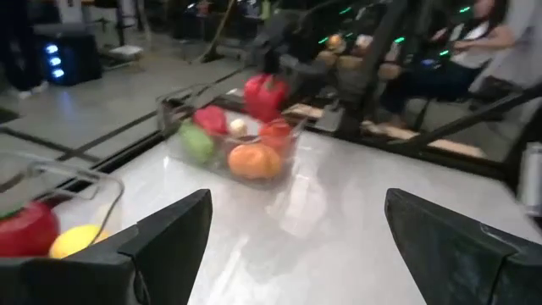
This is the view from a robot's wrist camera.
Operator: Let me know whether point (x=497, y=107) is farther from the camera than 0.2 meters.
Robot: Yes.
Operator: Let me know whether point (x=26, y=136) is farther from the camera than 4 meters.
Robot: No.
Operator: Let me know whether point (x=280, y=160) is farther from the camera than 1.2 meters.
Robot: No.
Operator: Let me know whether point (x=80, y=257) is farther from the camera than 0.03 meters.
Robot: Yes.
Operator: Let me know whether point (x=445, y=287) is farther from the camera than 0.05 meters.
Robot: Yes.
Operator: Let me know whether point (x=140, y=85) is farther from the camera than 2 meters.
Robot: Yes.
